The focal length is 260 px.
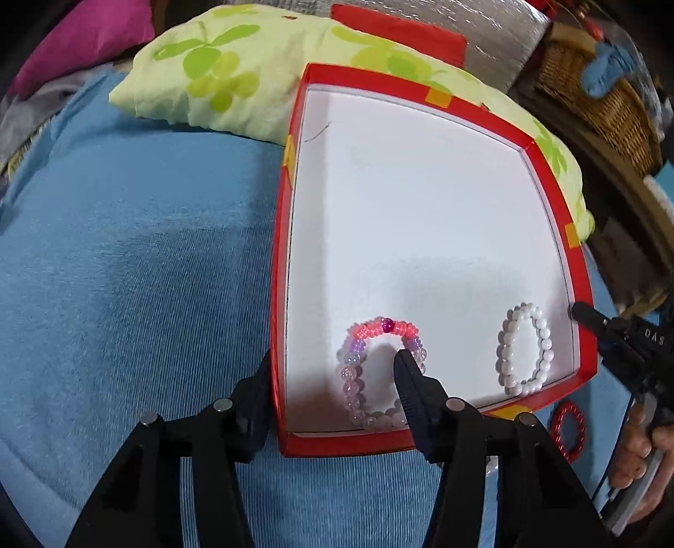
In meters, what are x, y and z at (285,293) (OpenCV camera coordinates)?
(-0.026, 0.002, 0.128)

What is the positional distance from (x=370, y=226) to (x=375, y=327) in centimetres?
6.0

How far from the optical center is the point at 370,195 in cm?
15.7

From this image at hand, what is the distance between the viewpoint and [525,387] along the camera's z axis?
0.134m

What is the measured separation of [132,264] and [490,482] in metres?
0.259

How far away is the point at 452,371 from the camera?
13.6 cm

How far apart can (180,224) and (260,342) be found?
0.100 meters

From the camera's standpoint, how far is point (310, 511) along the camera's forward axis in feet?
0.279

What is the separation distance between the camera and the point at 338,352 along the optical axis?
0.126 m

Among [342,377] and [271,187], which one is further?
[271,187]

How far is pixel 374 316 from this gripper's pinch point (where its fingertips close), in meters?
0.029

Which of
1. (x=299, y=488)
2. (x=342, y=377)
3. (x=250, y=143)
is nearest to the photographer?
(x=299, y=488)

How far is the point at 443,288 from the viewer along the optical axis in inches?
5.93

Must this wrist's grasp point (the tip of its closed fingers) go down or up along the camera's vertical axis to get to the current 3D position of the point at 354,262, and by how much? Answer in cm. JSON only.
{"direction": "up", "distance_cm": 5.0}

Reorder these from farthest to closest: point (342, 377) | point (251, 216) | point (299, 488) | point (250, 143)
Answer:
point (250, 143) > point (251, 216) > point (342, 377) > point (299, 488)

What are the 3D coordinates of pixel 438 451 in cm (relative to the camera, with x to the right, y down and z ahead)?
(3.2, 5.1, 6.6)

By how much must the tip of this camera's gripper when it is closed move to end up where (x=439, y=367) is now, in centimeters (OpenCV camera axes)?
(5.9, 1.0, 0.5)

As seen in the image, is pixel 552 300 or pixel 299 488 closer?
pixel 299 488

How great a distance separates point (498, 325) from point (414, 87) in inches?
8.57

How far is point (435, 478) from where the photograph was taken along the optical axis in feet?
0.340

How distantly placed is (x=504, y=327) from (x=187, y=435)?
0.618ft

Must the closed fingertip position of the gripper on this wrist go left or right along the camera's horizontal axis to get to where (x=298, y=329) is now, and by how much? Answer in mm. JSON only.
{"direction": "left", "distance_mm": 19}

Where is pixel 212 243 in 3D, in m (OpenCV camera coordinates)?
(-0.077, -0.029, 0.146)

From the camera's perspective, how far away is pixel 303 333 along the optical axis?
12.6 cm

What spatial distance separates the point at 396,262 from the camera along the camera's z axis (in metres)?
0.148

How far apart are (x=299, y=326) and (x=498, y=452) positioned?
0.104m
